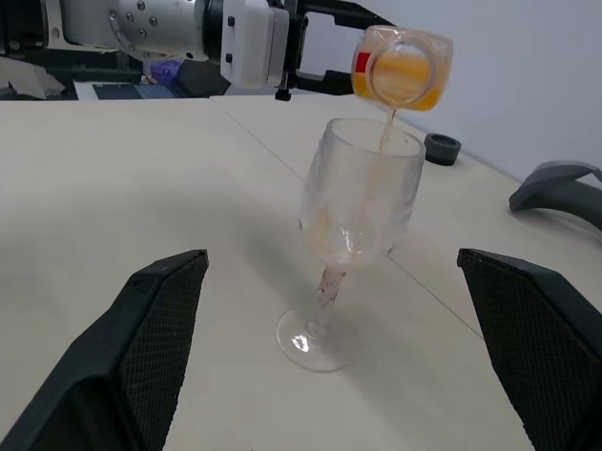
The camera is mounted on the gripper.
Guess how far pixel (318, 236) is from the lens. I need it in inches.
about 9.4 inches
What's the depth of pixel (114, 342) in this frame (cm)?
about 6.0 centimeters
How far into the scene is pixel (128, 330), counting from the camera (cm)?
about 6.2 centimeters
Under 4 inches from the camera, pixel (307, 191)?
no
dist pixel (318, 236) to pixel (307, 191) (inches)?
about 1.2 inches
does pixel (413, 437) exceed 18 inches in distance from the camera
no
